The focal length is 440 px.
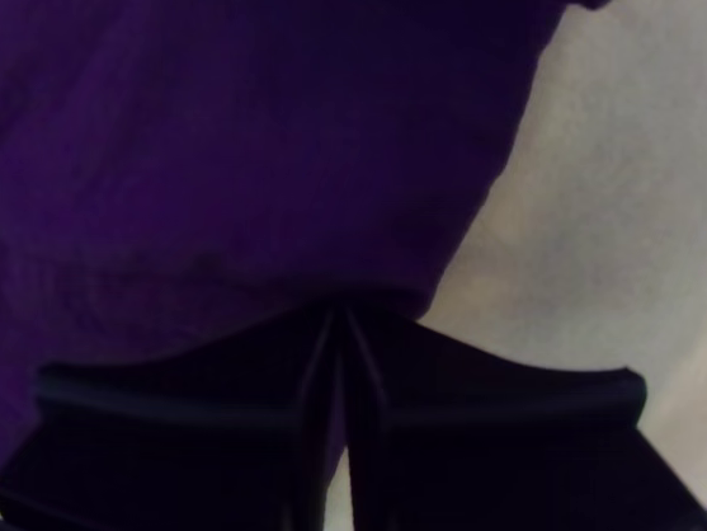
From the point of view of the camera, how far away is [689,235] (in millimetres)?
114

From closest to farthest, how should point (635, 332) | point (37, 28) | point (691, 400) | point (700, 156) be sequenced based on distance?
point (37, 28) → point (700, 156) → point (635, 332) → point (691, 400)

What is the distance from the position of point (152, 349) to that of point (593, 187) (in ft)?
0.435

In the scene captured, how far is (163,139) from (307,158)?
35mm

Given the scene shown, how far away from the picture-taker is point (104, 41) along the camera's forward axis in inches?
3.19

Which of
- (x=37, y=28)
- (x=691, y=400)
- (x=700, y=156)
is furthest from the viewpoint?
(x=691, y=400)

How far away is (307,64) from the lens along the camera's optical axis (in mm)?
88

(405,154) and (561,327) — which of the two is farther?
(561,327)

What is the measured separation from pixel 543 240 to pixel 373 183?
0.167ft

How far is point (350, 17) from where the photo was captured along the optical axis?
8.3cm

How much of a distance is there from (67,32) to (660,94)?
162mm

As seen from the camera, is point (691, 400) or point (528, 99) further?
point (691, 400)

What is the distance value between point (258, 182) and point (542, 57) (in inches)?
3.01

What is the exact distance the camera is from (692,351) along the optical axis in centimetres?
13.5

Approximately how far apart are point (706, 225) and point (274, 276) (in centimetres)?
14.0

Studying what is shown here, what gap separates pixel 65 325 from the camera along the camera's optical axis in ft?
0.378

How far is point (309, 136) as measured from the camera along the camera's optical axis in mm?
94

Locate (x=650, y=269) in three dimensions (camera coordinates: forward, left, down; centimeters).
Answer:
(11.8, -9.5, 0.6)

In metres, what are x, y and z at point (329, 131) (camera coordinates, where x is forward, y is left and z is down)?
(0.094, 0.005, -0.030)

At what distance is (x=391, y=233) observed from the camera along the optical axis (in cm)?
10.5

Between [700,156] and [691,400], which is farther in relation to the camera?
[691,400]

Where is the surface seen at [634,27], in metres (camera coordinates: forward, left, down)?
(0.088, -0.079, -0.061)

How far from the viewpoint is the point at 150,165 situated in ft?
0.311
